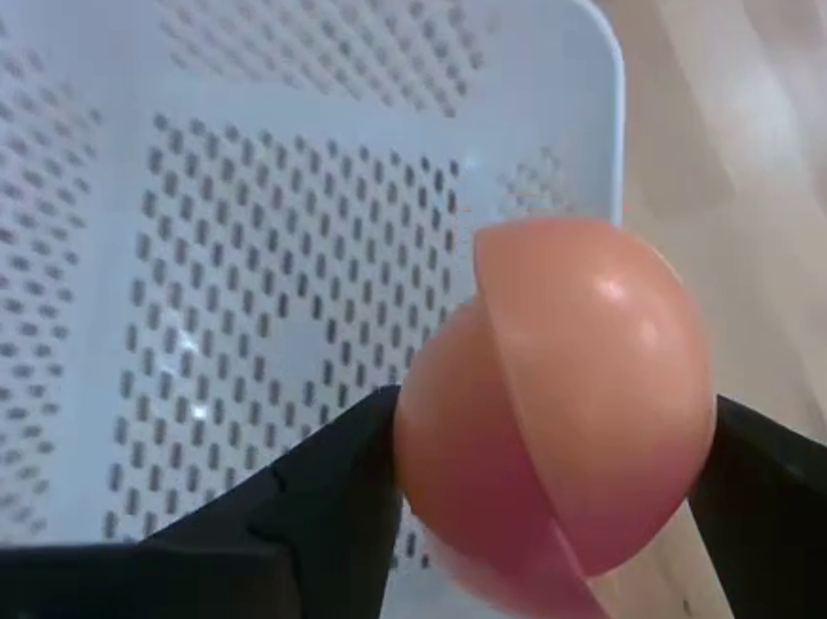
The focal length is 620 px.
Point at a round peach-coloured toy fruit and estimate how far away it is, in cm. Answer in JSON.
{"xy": [553, 411], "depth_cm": 7.6}
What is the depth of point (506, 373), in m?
0.077
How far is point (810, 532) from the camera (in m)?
0.069
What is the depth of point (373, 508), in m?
0.082
